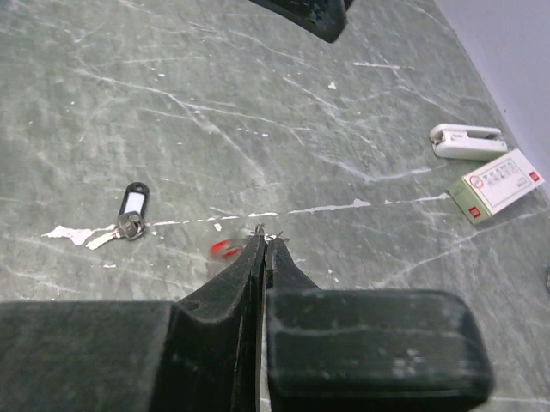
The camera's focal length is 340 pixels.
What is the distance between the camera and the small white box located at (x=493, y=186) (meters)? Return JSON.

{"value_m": 0.402}

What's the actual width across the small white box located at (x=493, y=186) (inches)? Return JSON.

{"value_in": 2.1}

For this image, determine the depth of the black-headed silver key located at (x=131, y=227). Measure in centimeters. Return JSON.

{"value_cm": 31.4}

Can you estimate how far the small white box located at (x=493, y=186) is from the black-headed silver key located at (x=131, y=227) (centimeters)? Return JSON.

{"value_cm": 40.7}

